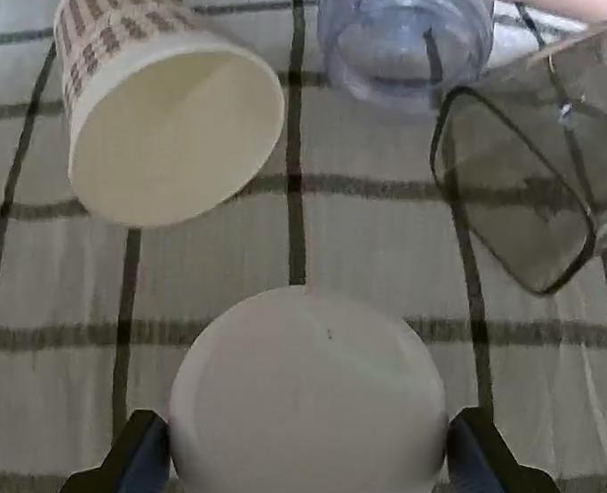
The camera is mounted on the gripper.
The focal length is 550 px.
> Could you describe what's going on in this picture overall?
A gripper is holding a rounded white object above a pale cloth with dark crossing lines. Beyond it are a paper cup lying on its side, a clear bluish container and a smoky see-through tumbler.
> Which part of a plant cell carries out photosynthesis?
The chloroplast
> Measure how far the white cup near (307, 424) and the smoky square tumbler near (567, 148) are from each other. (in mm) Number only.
102
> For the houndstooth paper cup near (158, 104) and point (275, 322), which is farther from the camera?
houndstooth paper cup near (158, 104)
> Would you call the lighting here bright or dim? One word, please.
Dim
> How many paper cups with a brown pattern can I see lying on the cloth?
There is one paper cup with a brown pattern.
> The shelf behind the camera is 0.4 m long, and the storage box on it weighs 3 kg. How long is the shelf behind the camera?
The shelf is 0.4 m long.
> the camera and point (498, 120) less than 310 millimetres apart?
yes
